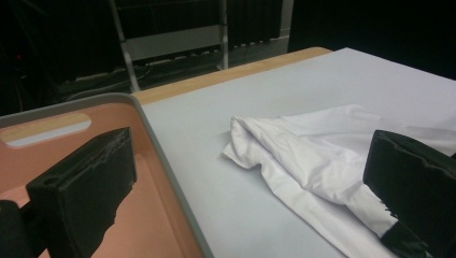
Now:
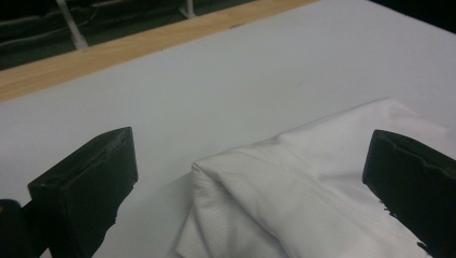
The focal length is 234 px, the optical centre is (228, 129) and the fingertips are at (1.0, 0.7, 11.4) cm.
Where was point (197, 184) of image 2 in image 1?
[233, 126]
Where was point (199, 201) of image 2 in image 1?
[233, 133]
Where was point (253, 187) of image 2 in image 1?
[261, 131]
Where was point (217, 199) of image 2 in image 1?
[243, 134]
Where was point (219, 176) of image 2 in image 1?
[245, 122]
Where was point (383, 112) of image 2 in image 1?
[347, 109]
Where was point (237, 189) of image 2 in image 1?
[253, 129]
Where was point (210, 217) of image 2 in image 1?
[238, 140]
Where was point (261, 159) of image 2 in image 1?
[268, 123]
